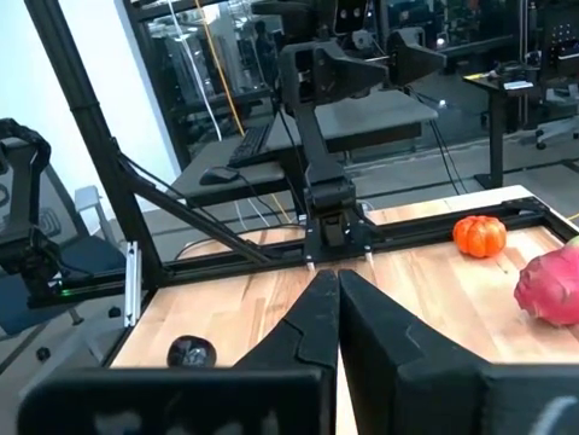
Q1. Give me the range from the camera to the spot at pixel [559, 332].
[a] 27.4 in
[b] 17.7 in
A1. b

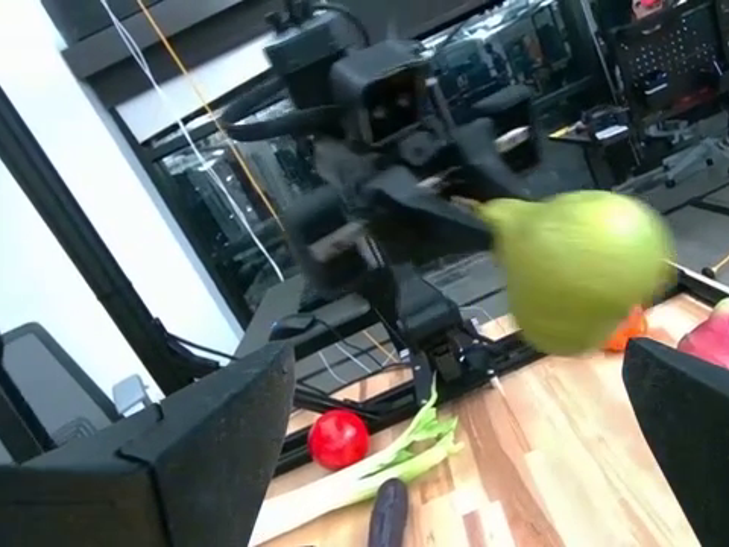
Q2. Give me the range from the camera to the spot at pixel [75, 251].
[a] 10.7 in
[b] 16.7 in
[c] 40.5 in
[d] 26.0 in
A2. d

